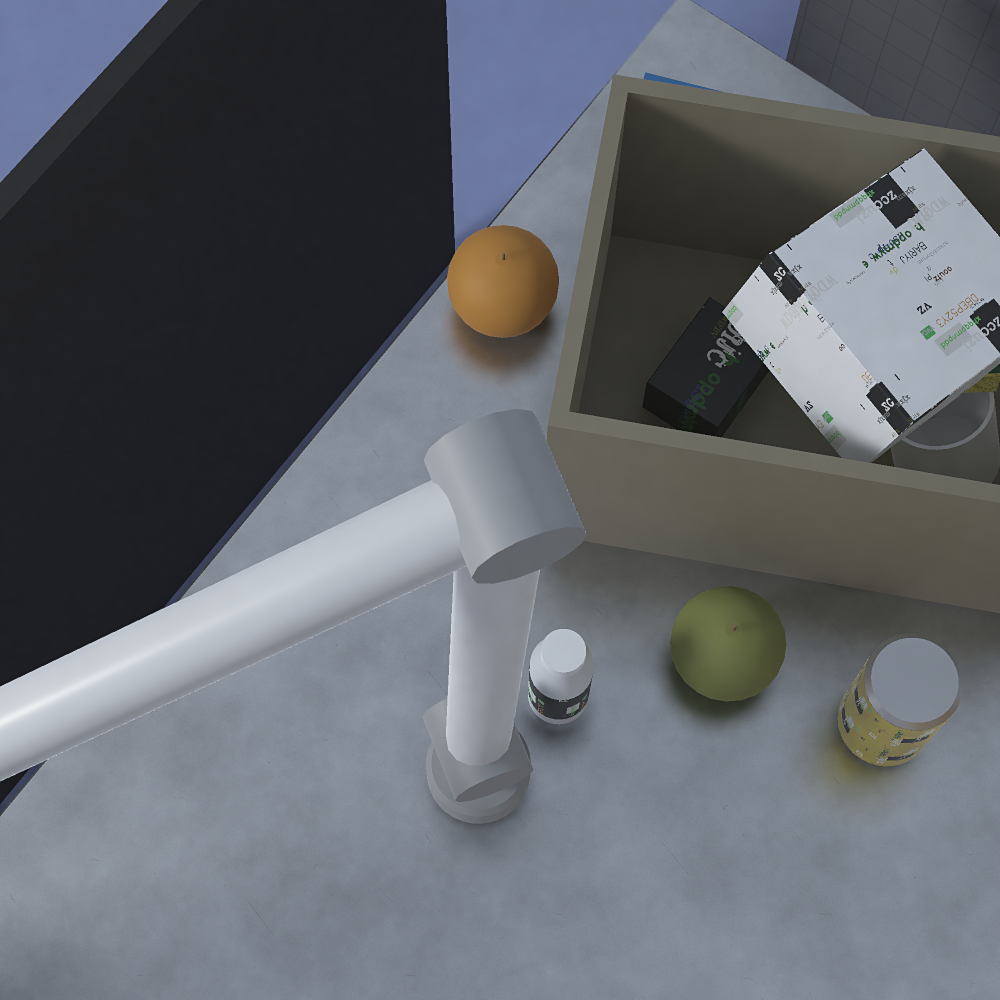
What's nearer the camera in this picture, the box at column 705, row 376 or the point at column 416, row 183?
The box at column 705, row 376
Camera-to-point at column 932, row 720 range?
4.6 ft
The can at column 900, row 699 is how far from the camera?
4.6 ft
How far is it from the point at column 416, row 183 over to the box at column 705, row 376?
2.6 ft
How far off is the bottle at column 560, row 677 from whoever took this picture?
4.7 ft
